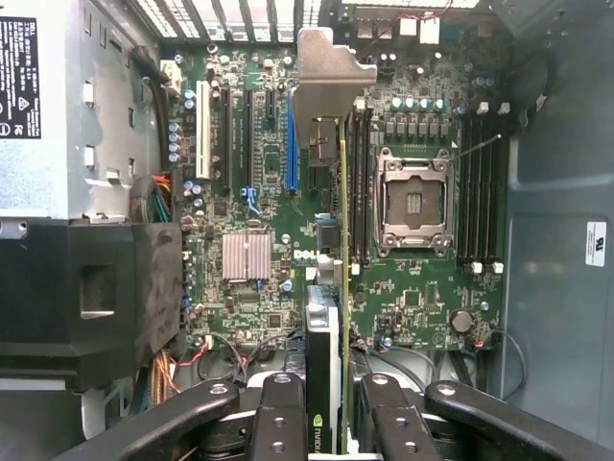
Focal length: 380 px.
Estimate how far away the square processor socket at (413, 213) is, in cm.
35.9
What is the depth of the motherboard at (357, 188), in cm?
35.6
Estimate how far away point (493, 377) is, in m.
0.375
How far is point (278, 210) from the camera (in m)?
0.356
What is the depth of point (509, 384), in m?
0.351
